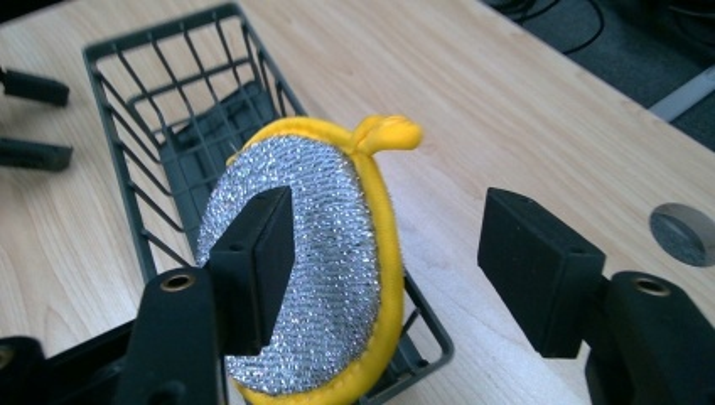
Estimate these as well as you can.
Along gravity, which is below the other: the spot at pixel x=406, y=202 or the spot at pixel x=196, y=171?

the spot at pixel x=406, y=202

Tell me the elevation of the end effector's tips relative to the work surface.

0.137 m

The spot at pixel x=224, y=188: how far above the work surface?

0.098 m

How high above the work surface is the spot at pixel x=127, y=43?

0.099 m

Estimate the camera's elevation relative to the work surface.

0.239 m

